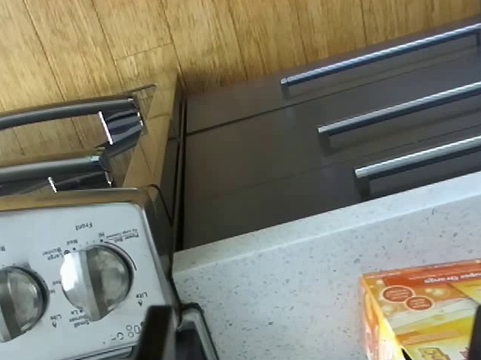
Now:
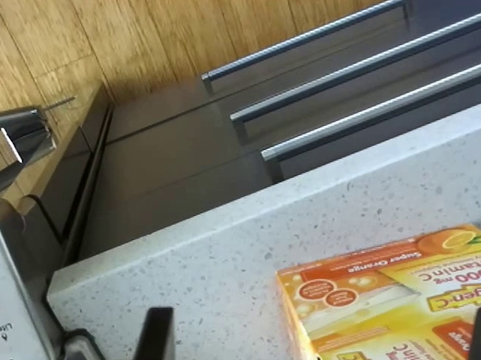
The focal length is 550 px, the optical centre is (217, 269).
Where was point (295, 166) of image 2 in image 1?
[382, 185]
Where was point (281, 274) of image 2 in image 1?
[365, 277]
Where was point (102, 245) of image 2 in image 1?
[205, 233]
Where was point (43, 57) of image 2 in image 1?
[125, 41]
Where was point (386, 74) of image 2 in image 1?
[463, 107]
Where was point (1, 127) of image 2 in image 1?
[98, 111]
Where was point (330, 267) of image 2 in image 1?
[408, 276]
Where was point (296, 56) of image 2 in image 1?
[371, 72]
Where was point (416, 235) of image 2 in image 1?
out of view
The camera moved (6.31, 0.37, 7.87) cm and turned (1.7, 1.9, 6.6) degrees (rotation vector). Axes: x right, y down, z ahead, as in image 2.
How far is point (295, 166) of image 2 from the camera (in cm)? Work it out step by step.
Match in image 1: (382, 185)
Lens distortion: small
Corrected for the turn = (382, 185) rotated by (-1.7, -1.9, -6.6) degrees = (352, 185)
Shift in x = 352 - 295 = 57 px
Pixels from centre = 352 - 217 = 135 px
Depth = (focal length * move right - pixels from centre * move ahead) / shift = (550 * 6.31 - 135 * 7.87) / 57 = (3470.5 - 1062.45) / 57 = 2408.05 / 57 = 42.2 cm
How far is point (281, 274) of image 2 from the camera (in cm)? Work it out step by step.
Match in image 1: (365, 277)
Lens distortion: small
Corrected for the turn = (365, 277) rotated by (-1.7, -1.9, -6.6) degrees = (347, 277)
Shift in x = 347 - 281 = 66 px
Pixels from centre = 347 - 217 = 130 px
Depth = (focal length * move right - pixels from centre * move ahead) / shift = (550 * 6.31 - 130 * 7.87) / 66 = (3470.5 - 1023.1) / 66 = 2447.4 / 66 = 37.1 cm
